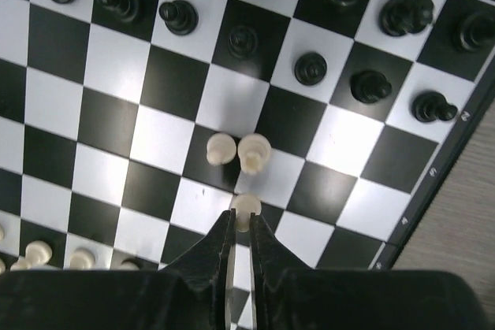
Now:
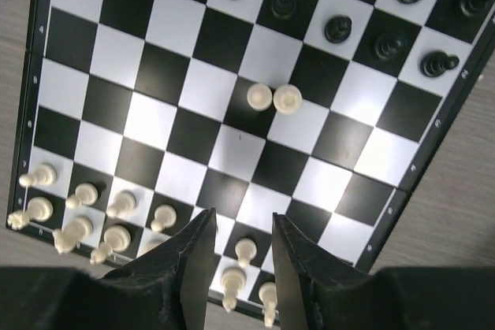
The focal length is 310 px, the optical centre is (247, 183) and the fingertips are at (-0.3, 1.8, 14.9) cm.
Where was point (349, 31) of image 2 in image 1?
[324, 70]
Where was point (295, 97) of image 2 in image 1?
[259, 153]
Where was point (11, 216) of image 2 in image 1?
out of view
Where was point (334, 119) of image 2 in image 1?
[311, 169]
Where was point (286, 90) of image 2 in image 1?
[251, 142]
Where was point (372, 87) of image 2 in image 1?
[354, 134]
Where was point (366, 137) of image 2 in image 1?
[350, 189]
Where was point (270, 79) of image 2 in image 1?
[234, 127]
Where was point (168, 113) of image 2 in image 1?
[119, 166]
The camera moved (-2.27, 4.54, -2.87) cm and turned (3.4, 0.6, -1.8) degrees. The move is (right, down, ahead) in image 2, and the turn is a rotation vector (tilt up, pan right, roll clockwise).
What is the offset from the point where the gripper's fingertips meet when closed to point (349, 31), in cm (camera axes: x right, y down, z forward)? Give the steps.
Same point in image 1: (324, 70)
Lens distortion: small
Corrected for the turn = (324, 70) rotated by (-3.4, -0.6, 1.8) degrees = (322, 93)
Disparity in y = 93 - 31 = 62 px
Pixels from centre = 93 - 183 = -90 px
Depth = (focal length · move down - pixels from centre · move ahead) / disparity = (310 · 4.54 - (-90) · (-2.87)) / 62 = (1407.4 - 258.3) / 62 = 1149.1 / 62 = 18.5 cm
Right of the camera = (x - centre x) · depth / focal length = (349 - 247) · 18.5 / 310 = 6.1 cm
Down from the camera = (y - centre y) · depth / focal length = (31 - 183) · 18.5 / 310 = -9.1 cm
From the fingertips = (right, down, depth) - fingertips = (6.1, -9.1, 18.5) - (-0.3, 1.8, 14.9) = (6.4, -10.9, 3.6) cm
Between the fingers? no
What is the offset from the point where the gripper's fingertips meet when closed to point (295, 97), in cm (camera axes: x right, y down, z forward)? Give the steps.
Same point in image 1: (259, 153)
Lens distortion: small
Corrected for the turn = (259, 153) rotated by (-3.4, -0.6, 1.8) degrees = (256, 172)
Disparity in y = 172 - 97 = 75 px
Pixels from centre = 172 - 183 = -11 px
Depth = (focal length · move down - pixels from centre · move ahead) / disparity = (310 · 4.54 - (-11) · (-2.87)) / 75 = (1407.4 - 31.57) / 75 = 1375.83 / 75 = 18.3 cm
Right of the camera = (x - centre x) · depth / focal length = (295 - 247) · 18.3 / 310 = 2.8 cm
Down from the camera = (y - centre y) · depth / focal length = (97 - 183) · 18.3 / 310 = -5.1 cm
From the fingertips = (right, down, depth) - fingertips = (2.8, -5.1, 18.3) - (-0.3, 1.8, 14.9) = (3.1, -6.9, 3.4) cm
Between the fingers? no
